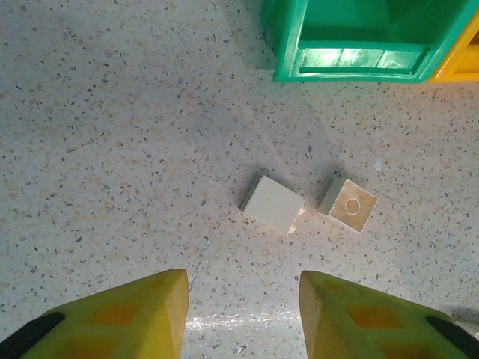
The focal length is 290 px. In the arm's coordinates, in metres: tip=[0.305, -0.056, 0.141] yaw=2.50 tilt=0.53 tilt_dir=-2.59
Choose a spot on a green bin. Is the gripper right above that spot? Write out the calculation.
Green bin: at (368, 35)
Going straight down, the gripper lands at: (208, 226)
Error right in the picture ≈ 0.131 m
Error up in the picture ≈ 0.155 m
Picture right, in the arm's axes = (cos(yaw), sin(yaw)) = (cos(2.50), sin(2.50)) = (-0.801, 0.598)
Picture up, in the arm's axes = (-sin(yaw), cos(yaw)) = (-0.598, -0.801)
Move = error right × picture right + error up × picture up = 0.131 × (-0.801, 0.598) + 0.155 × (-0.598, -0.801) = (-0.198, -0.046) m
Goal = tip + move = (0.305, -0.056) + (-0.198, -0.046) = (0.107, -0.102) m
Length of the move = √((-0.198)² + (-0.046)²) = 0.203 m
Lined up (within 0.02 m)? 0.203 ≥ 0.02, so no
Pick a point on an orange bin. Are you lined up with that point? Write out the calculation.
Orange bin: at (459, 66)
Going straight down, the gripper lands at: (208, 226)
Error right in the picture ≈ 0.180 m
Error up in the picture ≈ 0.118 m
Picture right, in the arm's axes = (cos(yaw), sin(yaw)) = (cos(2.50), sin(2.50)) = (-0.801, 0.598)
Picture up, in the arm's axes = (-sin(yaw), cos(yaw)) = (-0.598, -0.801)
Move = error right × picture right + error up × picture up = 0.180 × (-0.801, 0.598) + 0.118 × (-0.598, -0.801) = (-0.215, 0.013) m
Goal = tip + move = (0.305, -0.056) + (-0.215, 0.013) = (0.090, -0.043) m
Length of the move = √((-0.215)² + 0.013²) = 0.215 m
Lined up (within 0.02 m)? 0.215 ≥ 0.02, so no
